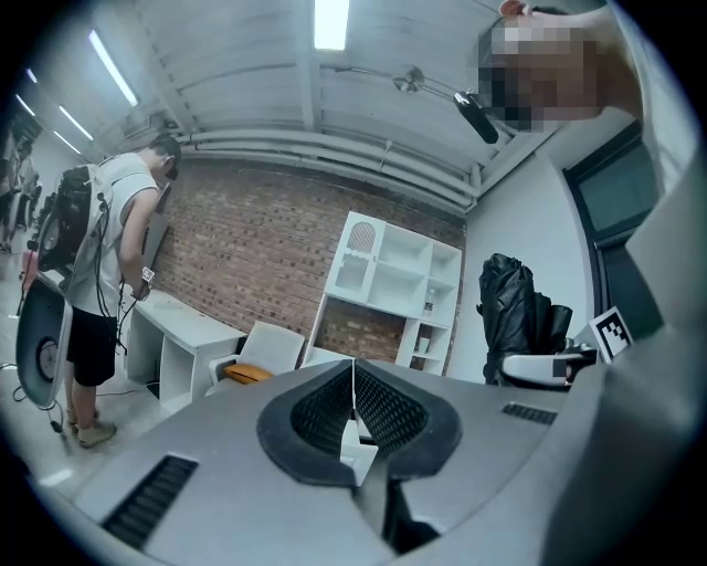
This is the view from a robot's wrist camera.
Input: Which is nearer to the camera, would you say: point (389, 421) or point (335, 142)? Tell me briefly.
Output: Point (389, 421) is closest.
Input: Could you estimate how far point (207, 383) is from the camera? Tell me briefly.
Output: I'd estimate 2.6 feet.
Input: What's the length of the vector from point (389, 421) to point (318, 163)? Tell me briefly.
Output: I'd say 6.1 feet.
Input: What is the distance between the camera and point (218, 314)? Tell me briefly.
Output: About 4.2 feet from the camera.
